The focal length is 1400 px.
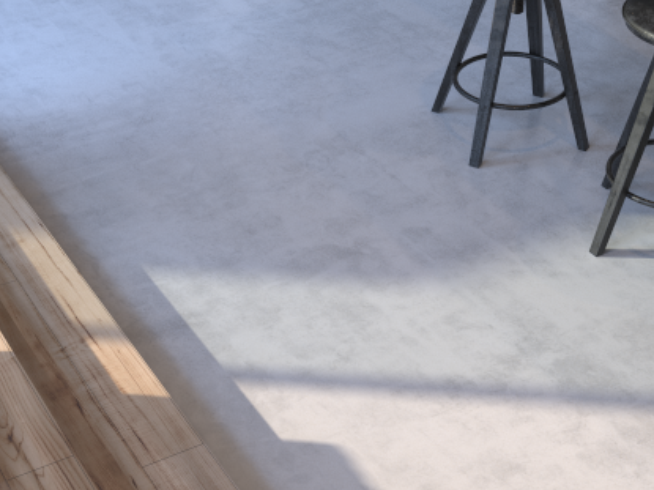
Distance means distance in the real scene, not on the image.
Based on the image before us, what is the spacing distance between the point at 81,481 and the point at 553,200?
1.69m

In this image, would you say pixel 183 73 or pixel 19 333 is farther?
pixel 183 73

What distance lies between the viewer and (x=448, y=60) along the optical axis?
4.53 meters

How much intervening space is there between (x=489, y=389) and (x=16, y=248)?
1232 mm

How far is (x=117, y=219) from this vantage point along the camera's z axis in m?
3.79

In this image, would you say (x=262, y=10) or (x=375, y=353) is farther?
(x=262, y=10)

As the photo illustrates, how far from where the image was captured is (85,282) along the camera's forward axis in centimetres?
338

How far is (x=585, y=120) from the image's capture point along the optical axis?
13.8ft

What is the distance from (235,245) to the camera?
369 cm

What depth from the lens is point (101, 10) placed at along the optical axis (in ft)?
16.0

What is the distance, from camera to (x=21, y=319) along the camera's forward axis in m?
3.27

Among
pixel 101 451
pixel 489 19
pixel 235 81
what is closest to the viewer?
pixel 101 451

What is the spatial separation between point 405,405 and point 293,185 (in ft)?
3.15

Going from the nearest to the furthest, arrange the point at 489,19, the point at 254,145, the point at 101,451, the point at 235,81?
the point at 101,451 < the point at 254,145 < the point at 235,81 < the point at 489,19

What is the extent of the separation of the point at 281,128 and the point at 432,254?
0.77 m

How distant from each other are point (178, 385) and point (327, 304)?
46cm

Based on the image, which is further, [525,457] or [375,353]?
[375,353]

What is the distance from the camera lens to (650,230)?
147 inches

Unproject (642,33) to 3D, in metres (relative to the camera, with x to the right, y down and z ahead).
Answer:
(0.74, -0.50, 3.31)

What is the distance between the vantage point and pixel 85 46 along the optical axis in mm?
4641

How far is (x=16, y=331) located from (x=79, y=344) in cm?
16

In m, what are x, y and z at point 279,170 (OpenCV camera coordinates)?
(-0.14, -0.21, 3.99)

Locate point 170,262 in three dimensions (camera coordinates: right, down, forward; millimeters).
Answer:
(-407, 45, 3623)
